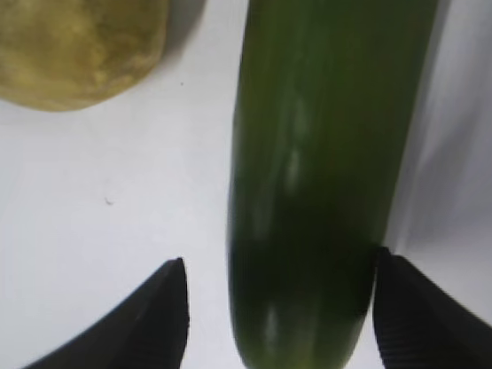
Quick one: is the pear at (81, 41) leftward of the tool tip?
Yes.

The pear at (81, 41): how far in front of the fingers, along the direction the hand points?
The pear at (81, 41): 0.022 m.

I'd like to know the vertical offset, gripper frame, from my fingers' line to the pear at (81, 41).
Nudge it 0.062 m up.

